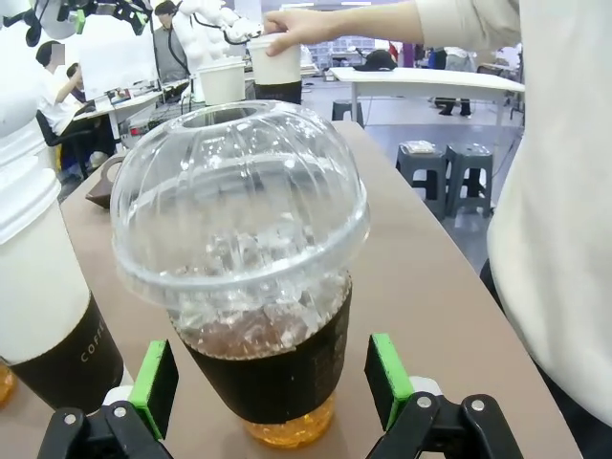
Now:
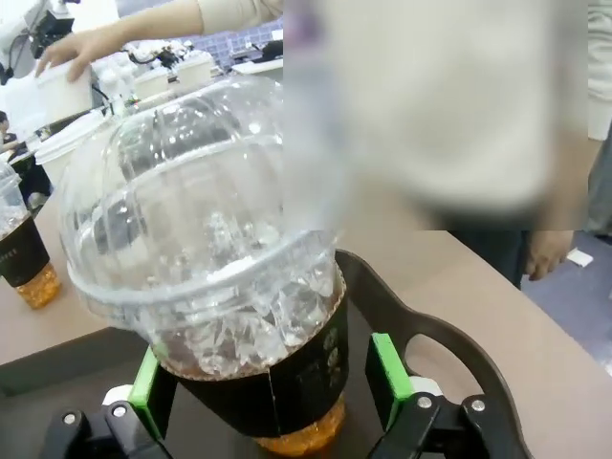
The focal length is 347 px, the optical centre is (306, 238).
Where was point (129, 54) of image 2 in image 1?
[222, 31]
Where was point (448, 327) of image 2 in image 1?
out of view
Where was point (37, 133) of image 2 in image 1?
[108, 94]
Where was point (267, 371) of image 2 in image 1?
moved
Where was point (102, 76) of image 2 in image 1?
[188, 48]
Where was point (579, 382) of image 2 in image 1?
out of view
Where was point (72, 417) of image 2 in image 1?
on the gripper
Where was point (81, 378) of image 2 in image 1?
out of view
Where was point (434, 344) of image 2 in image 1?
out of view
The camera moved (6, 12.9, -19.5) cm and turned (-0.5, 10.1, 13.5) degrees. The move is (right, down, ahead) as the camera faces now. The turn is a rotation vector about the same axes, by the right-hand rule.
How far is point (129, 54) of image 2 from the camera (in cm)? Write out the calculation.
Match in image 1: (222, 31)
Lens distortion: too large to triangulate
Estimated depth ≈ 208.1 cm
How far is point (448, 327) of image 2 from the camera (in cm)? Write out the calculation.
Match in image 1: out of view, so can't triangulate
Estimated depth ≈ 18.2 cm
